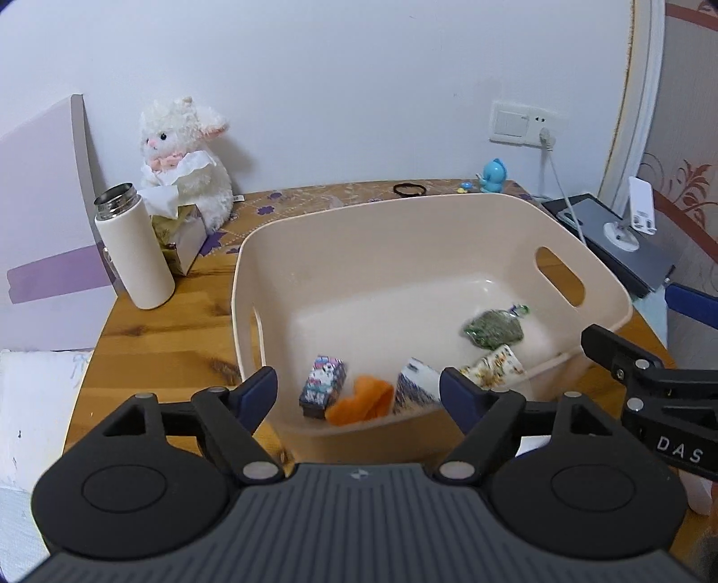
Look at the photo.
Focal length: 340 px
Q: Tell me the distance from the viewpoint to pixel (146,245). Report lengths in millimetres. Roughly is fine.
A: Close to 320 millimetres.
Q: Which lies at a shorter distance from the camera: pixel (442,121) or pixel (510,205)?
A: Pixel (510,205), I think.
Q: Okay, how far behind pixel (96,211) does pixel (488,106) sit? Report lengths in millimetres. Roughly is fine.
A: Looks like 266 millimetres.
Q: I'm wondering how far pixel (442,121) is from pixel (442,91). Report lengths in millimetres. Roughly is fine.
A: Looks like 61 millimetres.
Q: Pixel (627,131) is how far from the camera? Report lengths in millimetres. Roughly is fine.
A: I'd say 561 millimetres.
Q: depth from camera for pixel (442,91)
Report lengths in millimetres. Roughly is fine.
A: About 508 millimetres from the camera.
Q: Estimate the real-world distance between pixel (627,131) and pixel (510,205). Report lengths in millimetres. Roughly is fine.
A: Roughly 639 millimetres.
Q: Find the real distance, not the image one, between pixel (488,106) and pixel (146,245). Report lengths in millimetres. Roughly is fine.
A: Around 610 millimetres.
